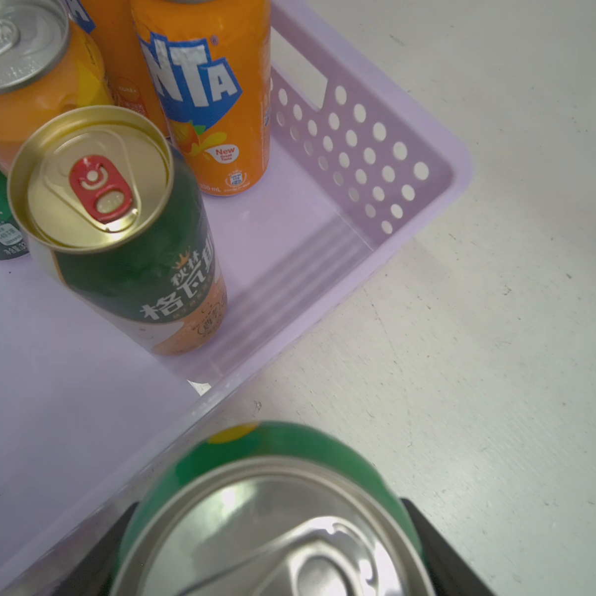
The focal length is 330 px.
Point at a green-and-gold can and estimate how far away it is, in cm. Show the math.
Position in the image: (105, 197)
Endpoints: (61, 282), (195, 179)
Span in the image = √((195 - 61)² + (282 - 179)²) = 169 px
True span ≈ 5.8 cm
Distance from the camera = focal length × true span / span in the image = 330 × 5.8 / 169 = 11.3 cm
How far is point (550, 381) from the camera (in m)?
0.21
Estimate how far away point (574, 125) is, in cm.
26.1
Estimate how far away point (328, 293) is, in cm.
13.8
